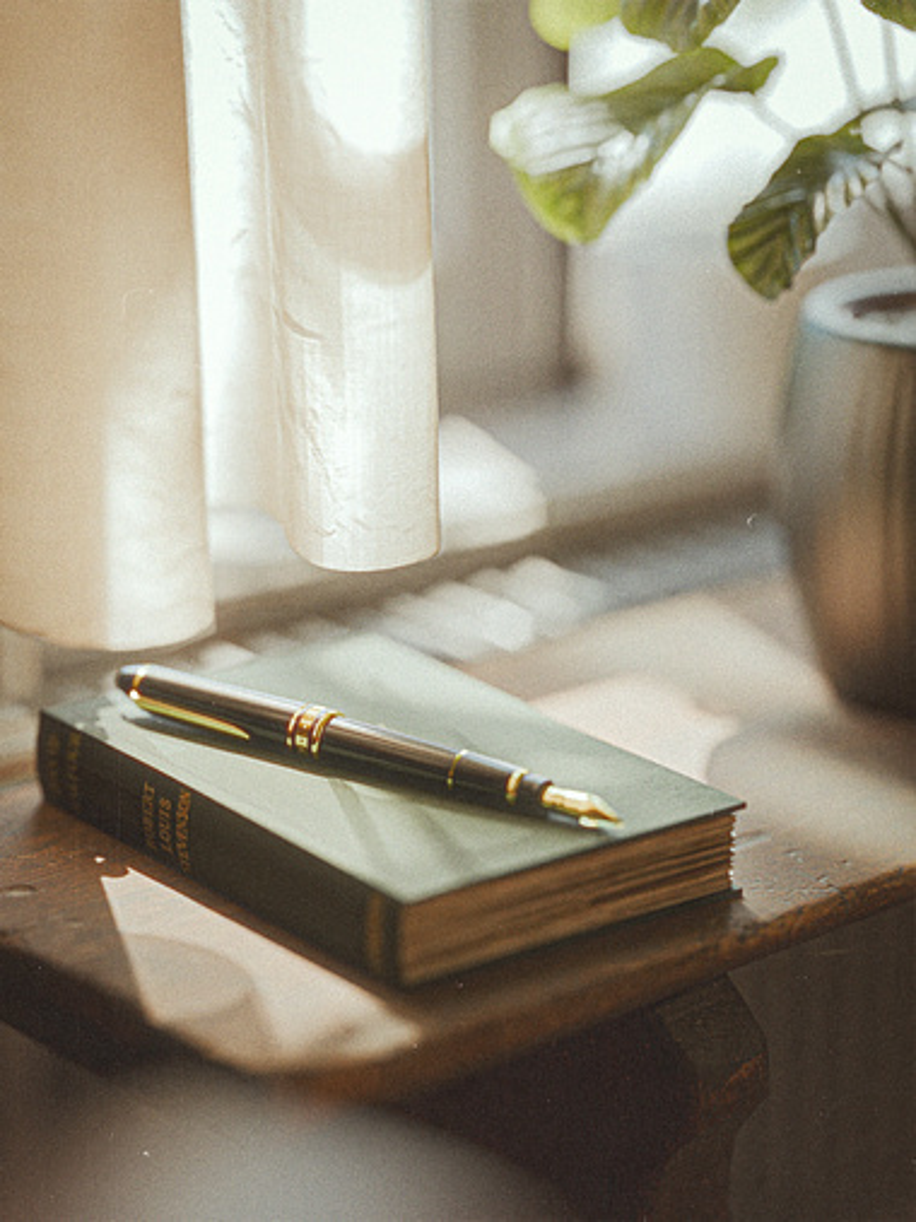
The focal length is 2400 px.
Q1. Measure the book cover seen at column 382, row 835 for me, longest side.
A1. ~182 mm

Q2. How wide is the fountain pen seen at column 353, row 743 where the fingers would close on it?
A2. ~14 mm

Q3. Looking at this picture, how long is the fountain pen seen at column 353, row 743?
A3. ~142 mm

